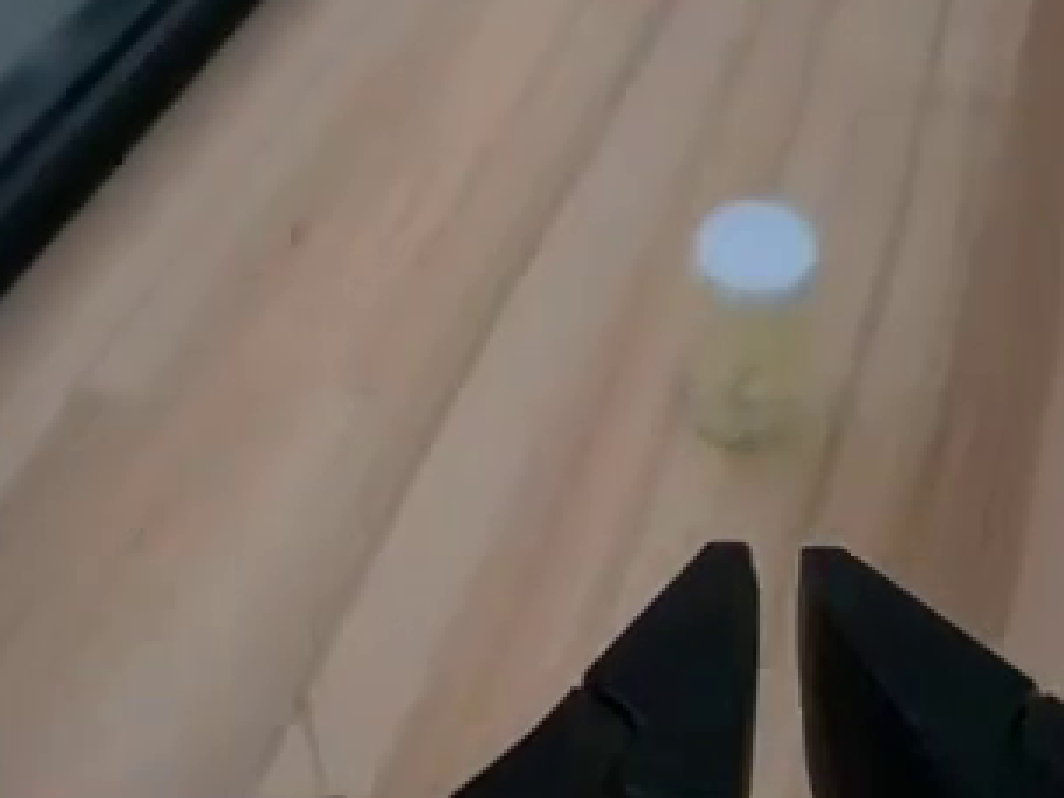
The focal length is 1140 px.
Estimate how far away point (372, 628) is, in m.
0.248
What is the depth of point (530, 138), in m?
0.339
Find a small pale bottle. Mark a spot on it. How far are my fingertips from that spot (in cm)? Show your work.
Where the fingertips would meet: pixel (795, 612), depth ≈ 11.0 cm
Small pale bottle: pixel (757, 257), depth ≈ 23.9 cm
Ahead = object depth - fingertip depth = 23.9 - 11.0 = 12.9 cm
Right of the fingertips ≈ 0.4 cm
Down from the fingertips ≈ -5.2 cm
Straight-line distance = sqrt(ahead^2 + right^2 + down^2) = sqrt(12.9^2 + 0.4^2 + (-5.2)^2) = 13.9 cm
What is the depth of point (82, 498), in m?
0.265
